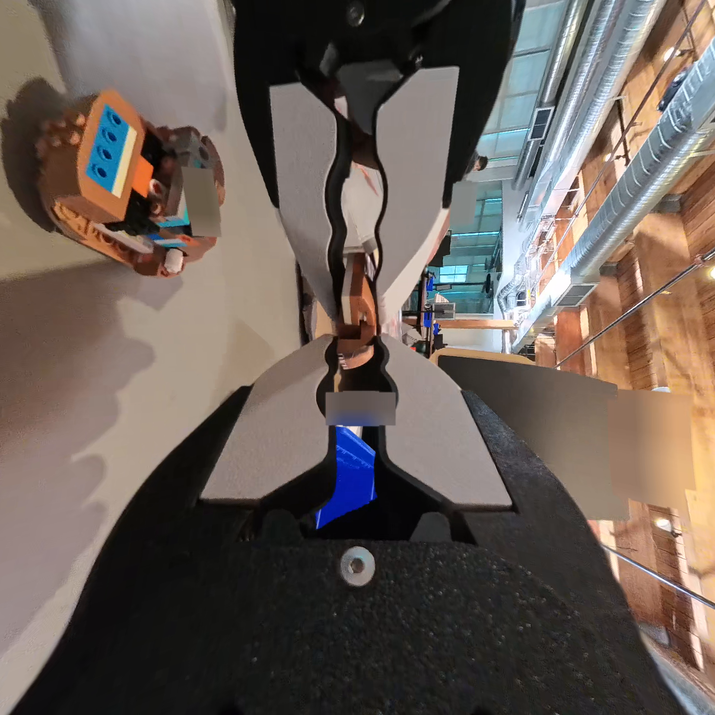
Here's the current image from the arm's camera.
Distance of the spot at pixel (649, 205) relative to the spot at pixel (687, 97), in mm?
about 845 mm
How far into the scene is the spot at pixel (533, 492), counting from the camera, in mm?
about 66 mm
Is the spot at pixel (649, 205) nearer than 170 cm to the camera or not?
no
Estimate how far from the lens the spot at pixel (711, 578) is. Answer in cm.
about 238.9 cm
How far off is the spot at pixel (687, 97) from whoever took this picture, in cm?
about 209.4 cm
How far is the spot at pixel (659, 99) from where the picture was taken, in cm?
about 338.1 cm
